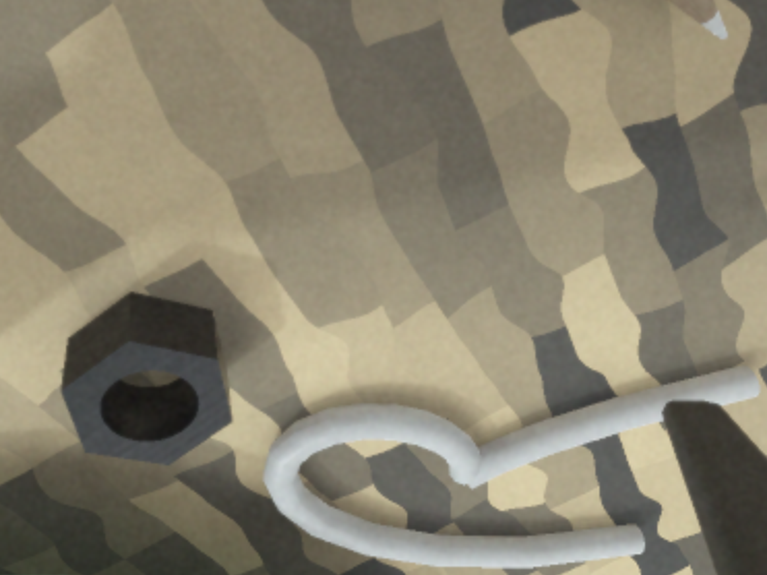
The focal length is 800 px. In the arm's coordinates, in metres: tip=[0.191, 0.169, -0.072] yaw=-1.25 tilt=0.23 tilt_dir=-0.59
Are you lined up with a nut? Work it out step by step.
Nut: at (147, 410)
Spot straight below the gripper: (281, 332)
Offset right in the image ≈ -0.019 m
Offset up in the image ≈ -0.007 m
Image right, in the arm's axes = (cos(yaw), sin(yaw)) = (cos(-1.25), sin(-1.25)) = (0.315, -0.949)
Image up, in the arm's axes = (-sin(yaw), cos(yaw)) = (0.949, 0.315)
Move = offset right × image right + offset up × image up = -0.019 × (0.315, -0.949) + (-0.007) × (0.949, 0.315) = (-0.013, 0.016) m
Goal = tip + move = (0.191, 0.169) + (-0.013, 0.016) = (0.178, 0.185) m
Distance to move = √((-0.013)² + 0.016²) = 0.021 m
Lined up (within 0.02 m)? 0.021 ≥ 0.02, so no
